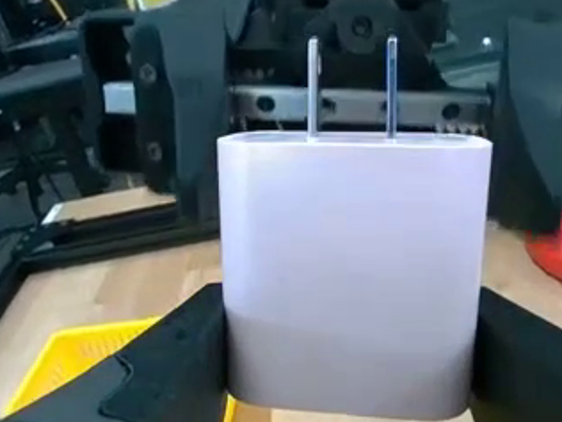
### Could you tell me how far apart the point at column 310, row 162 and the point at column 290, row 250 really are?
approximately 1.4 cm

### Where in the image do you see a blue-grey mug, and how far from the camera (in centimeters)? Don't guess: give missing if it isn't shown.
missing

### Is there a white plug block in this image? Return a boolean.
true

